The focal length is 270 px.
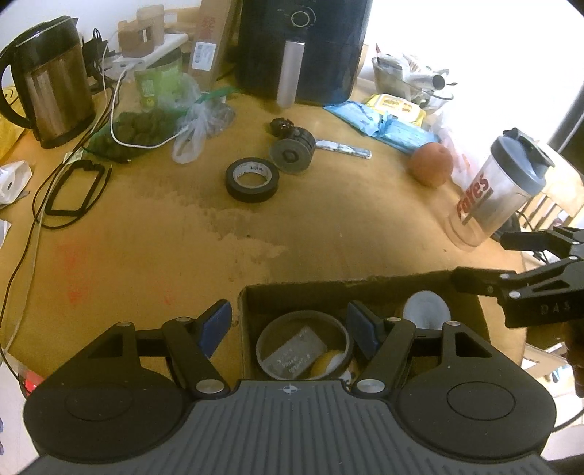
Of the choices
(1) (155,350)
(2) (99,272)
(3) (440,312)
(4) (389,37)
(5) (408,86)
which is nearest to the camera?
(1) (155,350)

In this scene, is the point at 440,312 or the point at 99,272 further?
the point at 99,272

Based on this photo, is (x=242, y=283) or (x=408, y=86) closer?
(x=242, y=283)

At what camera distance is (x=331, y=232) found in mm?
342

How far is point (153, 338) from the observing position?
86 mm

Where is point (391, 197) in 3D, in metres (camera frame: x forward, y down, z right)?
(0.394, -0.070, 0.157)

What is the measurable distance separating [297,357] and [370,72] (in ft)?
2.375

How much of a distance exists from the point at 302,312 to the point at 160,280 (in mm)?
158

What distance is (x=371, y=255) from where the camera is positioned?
0.332 metres

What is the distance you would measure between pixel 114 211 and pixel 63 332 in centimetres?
17.5

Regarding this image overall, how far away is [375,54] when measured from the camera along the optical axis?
1.756ft

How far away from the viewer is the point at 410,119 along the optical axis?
48.4 centimetres

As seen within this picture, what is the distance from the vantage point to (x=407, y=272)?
0.325 meters

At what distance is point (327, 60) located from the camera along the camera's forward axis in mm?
425

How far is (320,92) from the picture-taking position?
1.595 ft

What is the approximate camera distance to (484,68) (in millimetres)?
488

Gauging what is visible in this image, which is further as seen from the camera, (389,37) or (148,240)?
(389,37)

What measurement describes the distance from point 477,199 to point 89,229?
524mm

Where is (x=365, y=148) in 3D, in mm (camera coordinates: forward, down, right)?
(456, -172, 137)

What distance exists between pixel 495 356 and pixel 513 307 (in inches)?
2.84

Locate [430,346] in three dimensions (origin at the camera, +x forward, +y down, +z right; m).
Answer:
(0.084, 0.037, 0.051)

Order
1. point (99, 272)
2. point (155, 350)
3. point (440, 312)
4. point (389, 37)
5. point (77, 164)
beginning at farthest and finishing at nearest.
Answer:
point (389, 37), point (77, 164), point (99, 272), point (440, 312), point (155, 350)

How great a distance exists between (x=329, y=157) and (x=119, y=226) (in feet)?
1.090
